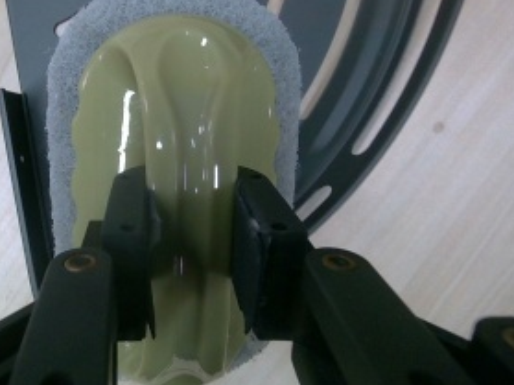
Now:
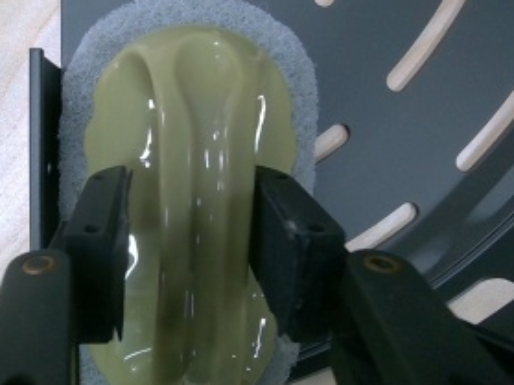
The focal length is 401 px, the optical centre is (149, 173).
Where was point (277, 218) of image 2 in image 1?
on the gripper
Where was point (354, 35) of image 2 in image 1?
hidden
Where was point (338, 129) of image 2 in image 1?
hidden
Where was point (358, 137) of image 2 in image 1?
hidden
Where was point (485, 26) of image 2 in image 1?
[298, 21]
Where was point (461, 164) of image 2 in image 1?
[300, 115]
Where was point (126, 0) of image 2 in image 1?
[56, 41]
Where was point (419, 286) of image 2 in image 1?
on the gripper
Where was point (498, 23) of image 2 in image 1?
[306, 17]
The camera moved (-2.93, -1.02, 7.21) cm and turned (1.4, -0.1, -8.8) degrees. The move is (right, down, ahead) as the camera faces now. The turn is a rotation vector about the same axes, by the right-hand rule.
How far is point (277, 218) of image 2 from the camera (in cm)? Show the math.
Match in image 1: it moves with the camera, so can't triangulate
Estimated depth ~ 8.0 cm
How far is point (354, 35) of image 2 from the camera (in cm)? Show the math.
Match in image 1: hidden, so can't triangulate
Estimated depth ~ 14.3 cm
